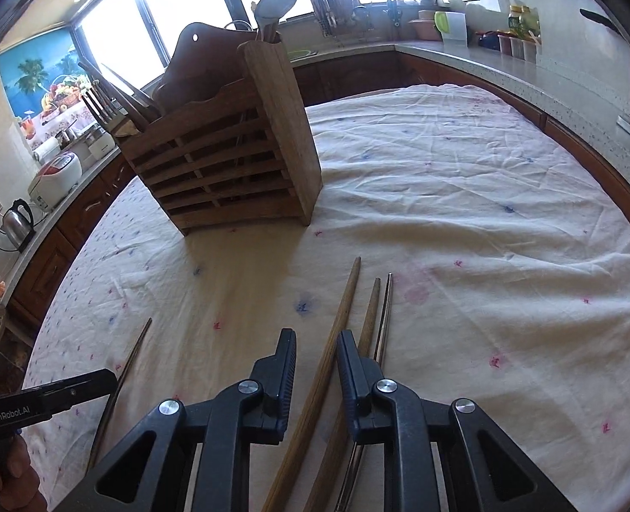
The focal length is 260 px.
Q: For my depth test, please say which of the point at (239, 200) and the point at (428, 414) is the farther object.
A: The point at (239, 200).
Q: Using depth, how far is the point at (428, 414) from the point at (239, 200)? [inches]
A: 7.5 inches.
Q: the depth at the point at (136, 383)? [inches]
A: 5.5 inches.
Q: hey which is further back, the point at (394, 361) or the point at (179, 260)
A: The point at (179, 260).
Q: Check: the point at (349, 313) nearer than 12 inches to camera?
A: Yep.
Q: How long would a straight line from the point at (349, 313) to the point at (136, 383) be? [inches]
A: 6.2 inches.
